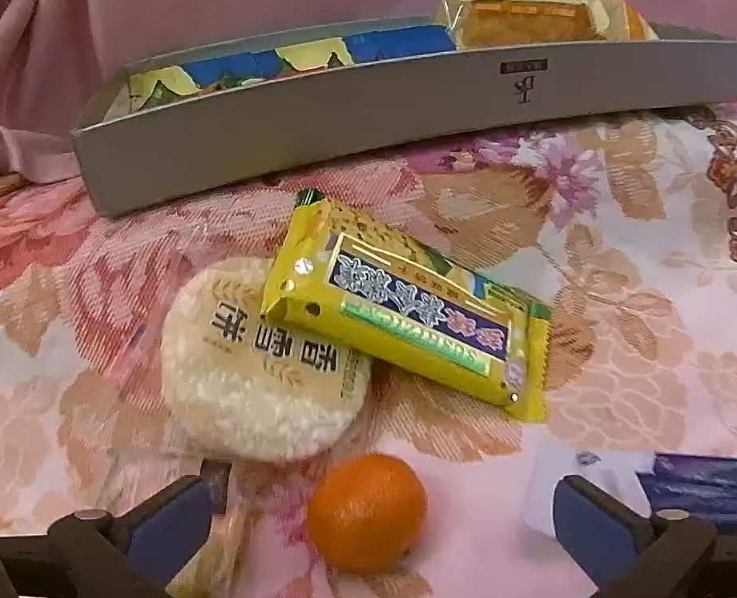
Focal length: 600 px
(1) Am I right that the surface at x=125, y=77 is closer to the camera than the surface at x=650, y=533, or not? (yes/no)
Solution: No.
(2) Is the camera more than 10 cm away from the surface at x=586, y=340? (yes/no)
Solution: Yes.
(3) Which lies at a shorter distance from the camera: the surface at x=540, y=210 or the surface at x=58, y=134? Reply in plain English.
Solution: The surface at x=540, y=210, I think.
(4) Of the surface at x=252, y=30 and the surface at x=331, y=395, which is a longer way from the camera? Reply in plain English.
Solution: The surface at x=252, y=30.
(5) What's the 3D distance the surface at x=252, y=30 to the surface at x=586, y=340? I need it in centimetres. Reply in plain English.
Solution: Straight line: 33.6 cm.
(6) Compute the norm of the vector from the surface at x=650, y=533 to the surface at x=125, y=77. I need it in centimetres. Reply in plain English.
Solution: Just about 41.8 cm.
